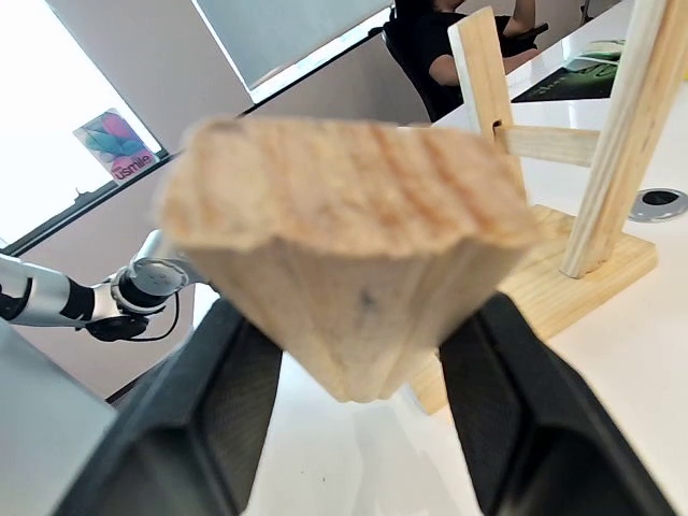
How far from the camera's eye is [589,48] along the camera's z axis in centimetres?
67.1

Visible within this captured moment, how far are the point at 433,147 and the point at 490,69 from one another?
0.295 meters

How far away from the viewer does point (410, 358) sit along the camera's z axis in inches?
3.59

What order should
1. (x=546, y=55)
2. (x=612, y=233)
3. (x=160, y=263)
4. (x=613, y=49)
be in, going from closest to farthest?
(x=612, y=233)
(x=160, y=263)
(x=613, y=49)
(x=546, y=55)

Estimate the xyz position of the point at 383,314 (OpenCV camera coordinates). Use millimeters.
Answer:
(7, 8, 63)

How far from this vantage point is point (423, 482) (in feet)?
0.803

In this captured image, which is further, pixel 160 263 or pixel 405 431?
pixel 160 263

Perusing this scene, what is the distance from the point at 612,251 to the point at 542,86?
0.615 m

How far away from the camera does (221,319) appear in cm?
6.8

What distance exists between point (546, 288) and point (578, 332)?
0.142 ft

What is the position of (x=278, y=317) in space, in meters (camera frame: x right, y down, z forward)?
(-0.014, 0.008, 0.063)

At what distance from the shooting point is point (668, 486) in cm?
18.1

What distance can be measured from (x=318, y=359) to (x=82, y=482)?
5.0 cm

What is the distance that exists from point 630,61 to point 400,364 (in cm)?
20.9

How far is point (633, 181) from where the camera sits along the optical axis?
225 mm

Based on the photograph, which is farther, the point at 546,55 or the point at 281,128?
the point at 546,55

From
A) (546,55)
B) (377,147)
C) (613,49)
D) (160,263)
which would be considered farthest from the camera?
(546,55)

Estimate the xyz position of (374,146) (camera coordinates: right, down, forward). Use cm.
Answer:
(0.5, -2.3, 6.0)

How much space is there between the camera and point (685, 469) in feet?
0.599

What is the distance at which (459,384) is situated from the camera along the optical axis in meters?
0.077

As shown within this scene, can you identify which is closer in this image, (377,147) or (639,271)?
(377,147)

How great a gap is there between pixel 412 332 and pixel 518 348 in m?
0.021

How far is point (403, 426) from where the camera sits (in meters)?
0.283
